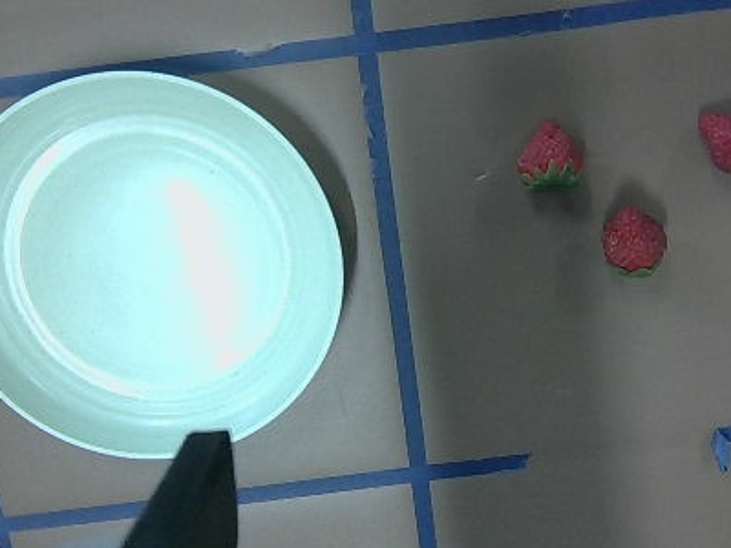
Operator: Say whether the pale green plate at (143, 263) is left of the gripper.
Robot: yes
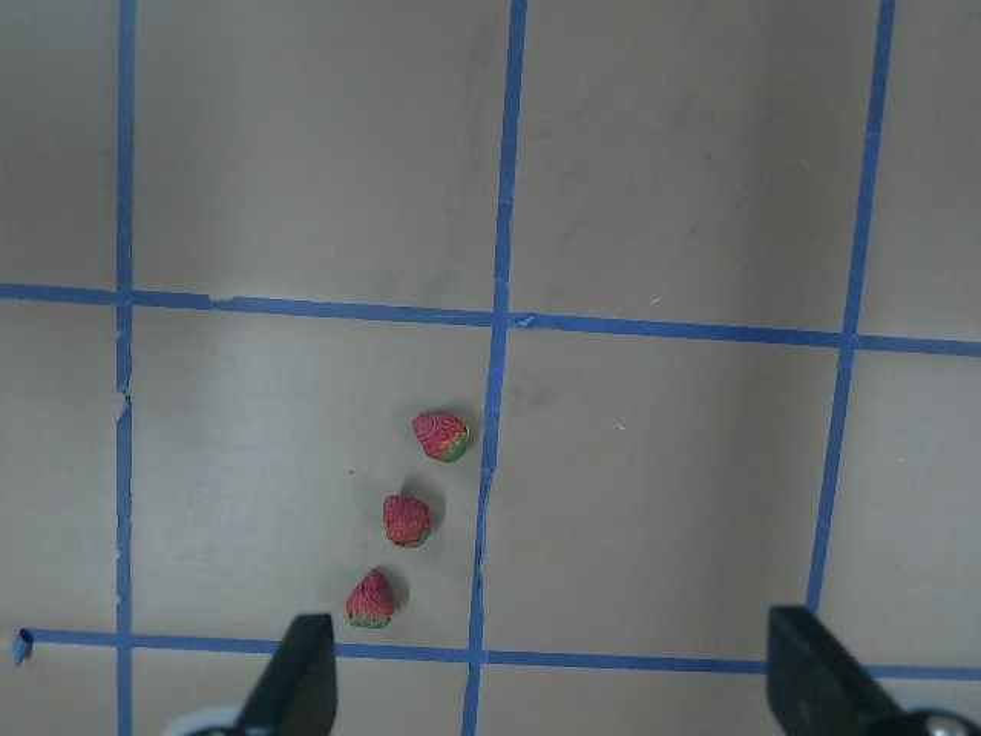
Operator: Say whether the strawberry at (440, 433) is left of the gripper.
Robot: yes
